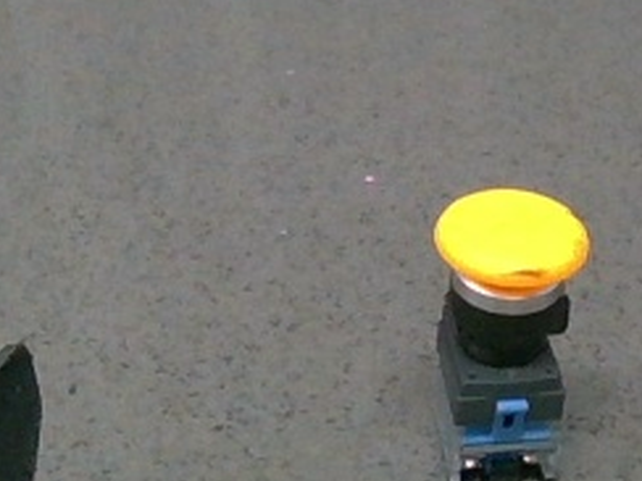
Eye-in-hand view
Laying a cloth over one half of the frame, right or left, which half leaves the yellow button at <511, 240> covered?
right

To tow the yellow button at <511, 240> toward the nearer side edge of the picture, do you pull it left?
no

